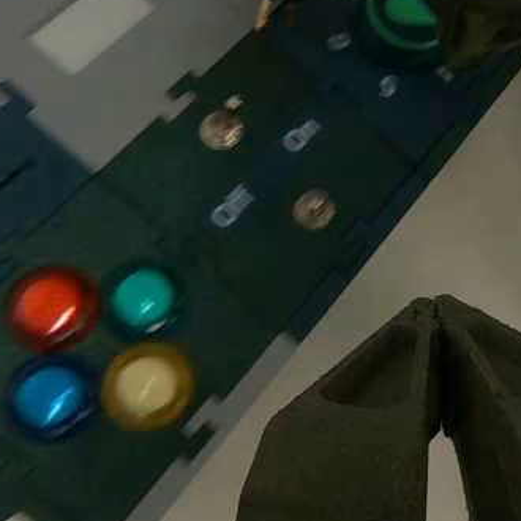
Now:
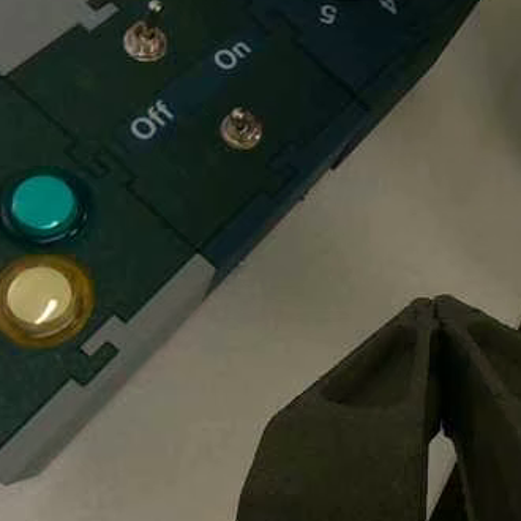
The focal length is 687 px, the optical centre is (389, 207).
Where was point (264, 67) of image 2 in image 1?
[330, 144]
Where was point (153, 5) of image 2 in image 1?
[233, 101]
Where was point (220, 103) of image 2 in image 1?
[292, 185]
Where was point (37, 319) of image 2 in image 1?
[144, 406]
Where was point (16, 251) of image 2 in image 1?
[122, 343]
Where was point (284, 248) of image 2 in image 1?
[346, 297]
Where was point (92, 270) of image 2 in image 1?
[189, 356]
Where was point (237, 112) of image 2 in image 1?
[310, 194]
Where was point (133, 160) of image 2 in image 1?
[217, 247]
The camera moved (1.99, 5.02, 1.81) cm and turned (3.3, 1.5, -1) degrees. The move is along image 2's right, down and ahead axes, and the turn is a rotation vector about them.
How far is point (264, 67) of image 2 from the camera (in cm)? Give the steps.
Same point in image 1: (330, 144)
Lens distortion: small
Without the rotation = (330, 144) rotated by (-3.3, -1.5, 1) degrees = (313, 182)
Shift in y = 182 - 67 = 115 px
Pixels from centre = 182 - 207 = -25 px
Depth = (focal length × move down - pixels from centre × move ahead) / shift = (687 × 5.02 - (-25) × 1.81) / 115 = (3448.74 - (-45.25)) / 115 = 3493.99 / 115 = 30.4 cm
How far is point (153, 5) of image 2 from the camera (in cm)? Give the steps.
Same point in image 1: (233, 101)
Lens distortion: small
Without the rotation = (233, 101) rotated by (-3.3, -1.5, 1) degrees = (217, 138)
Shift in y = 138 - 5 = 133 px
Pixels from centre = 138 - 207 = -69 px
Depth = (focal length × move down - pixels from centre × move ahead) / shift = (687 × 5.02 - (-69) × 1.81) / 133 = (3448.74 - (-124.89)) / 133 = 3573.63 / 133 = 26.9 cm
